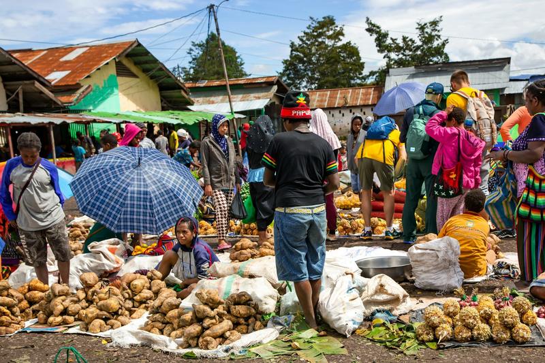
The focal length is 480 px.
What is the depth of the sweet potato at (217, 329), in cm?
398.6
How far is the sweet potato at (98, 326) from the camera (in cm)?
437.1
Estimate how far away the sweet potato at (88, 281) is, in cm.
473.4
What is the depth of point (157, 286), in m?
4.879
